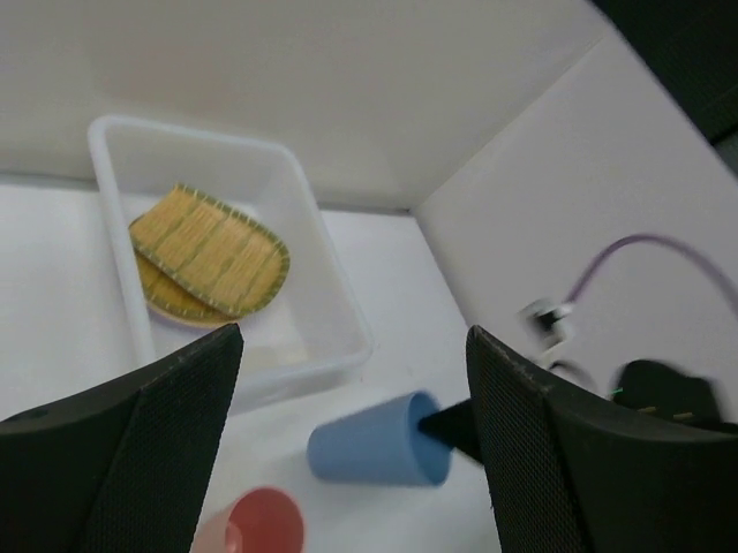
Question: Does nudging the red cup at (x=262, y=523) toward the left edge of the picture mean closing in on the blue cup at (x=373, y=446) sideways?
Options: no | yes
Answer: no

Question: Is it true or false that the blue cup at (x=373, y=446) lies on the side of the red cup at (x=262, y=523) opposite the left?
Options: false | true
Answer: true

